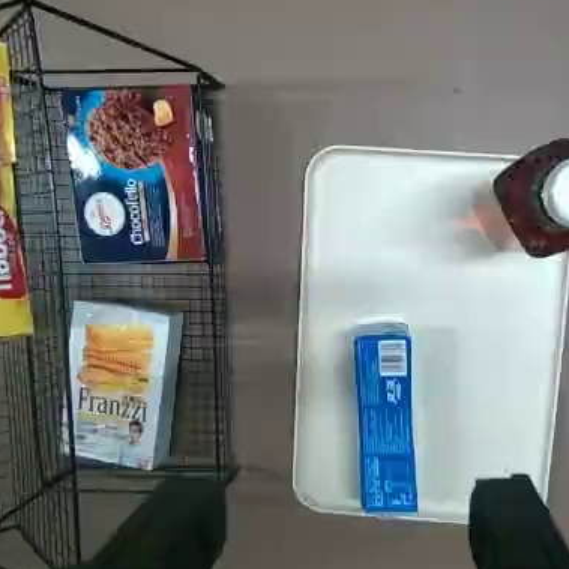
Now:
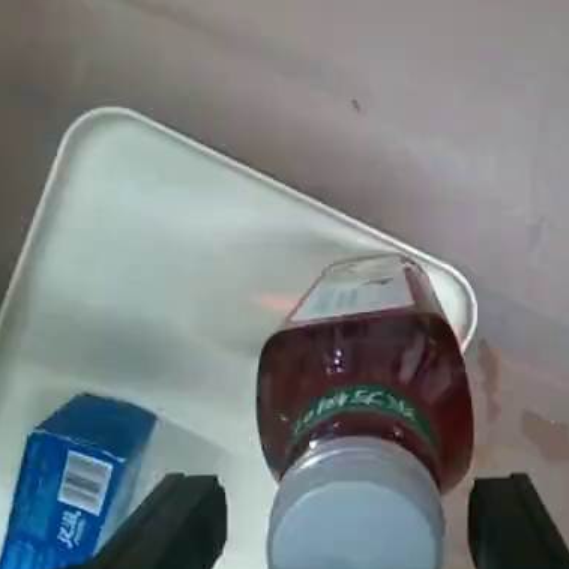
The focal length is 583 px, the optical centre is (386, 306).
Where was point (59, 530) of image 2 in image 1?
[386, 395]
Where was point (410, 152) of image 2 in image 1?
[501, 103]
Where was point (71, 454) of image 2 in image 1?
[380, 343]
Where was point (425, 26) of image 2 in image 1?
[483, 29]
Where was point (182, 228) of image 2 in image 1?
[387, 201]
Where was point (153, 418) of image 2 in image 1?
[407, 325]
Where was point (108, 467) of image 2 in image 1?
[403, 342]
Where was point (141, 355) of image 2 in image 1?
[387, 287]
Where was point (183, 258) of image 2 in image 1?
[393, 219]
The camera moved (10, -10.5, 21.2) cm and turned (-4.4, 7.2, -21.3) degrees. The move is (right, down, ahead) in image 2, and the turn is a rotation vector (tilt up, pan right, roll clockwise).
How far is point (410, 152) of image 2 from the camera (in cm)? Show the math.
Match in image 1: (501, 103)
Lens distortion: small
Without the rotation = (501, 103) rotated by (4.4, -7.2, 21.3) degrees = (504, 101)
Disparity in x = 504 − 410 = 94 px
Pixels from centre = 504 − 386 = 118 px
Depth = (focal length × move right − pixels from centre × move ahead) / disparity = (583 × 10 − 118 × 21.2) / 94 = (5830 − 2501.6) / 94 = 3328.4 / 94 = 35.4 cm
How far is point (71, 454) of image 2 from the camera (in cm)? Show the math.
Match in image 1: (380, 343)
Lens distortion: small
Without the rotation = (380, 343) rotated by (4.4, -7.2, 21.3) degrees = (303, 281)
Disparity in x = 303 − 71 = 232 px
Pixels from centre = 303 − 386 = -83 px
Depth = (focal length × move right − pixels from centre × move ahead) / disparity = (583 × 10 − (-83) × 21.2) / 232 = (5830 − (-1759.6)) / 232 = 7589.6 / 232 = 32.7 cm
